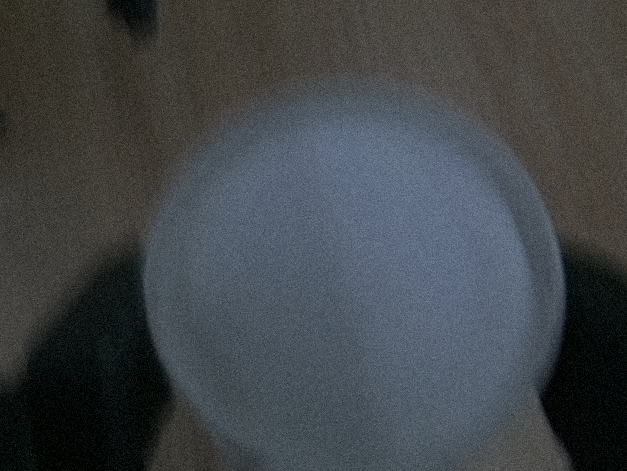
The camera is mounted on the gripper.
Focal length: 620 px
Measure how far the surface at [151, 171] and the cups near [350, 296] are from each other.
Roughly 26 cm
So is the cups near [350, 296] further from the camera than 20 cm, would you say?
Nope
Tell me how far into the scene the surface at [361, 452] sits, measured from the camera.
Roughly 7 cm
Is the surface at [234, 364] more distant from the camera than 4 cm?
Yep
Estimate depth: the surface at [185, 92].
Roughly 34 cm
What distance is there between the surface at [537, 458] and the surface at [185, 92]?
Roughly 26 cm
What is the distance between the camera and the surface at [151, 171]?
Roughly 33 cm
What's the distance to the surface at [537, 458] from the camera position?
Roughly 27 cm
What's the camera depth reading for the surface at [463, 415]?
Roughly 8 cm
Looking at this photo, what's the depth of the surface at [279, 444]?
Roughly 8 cm
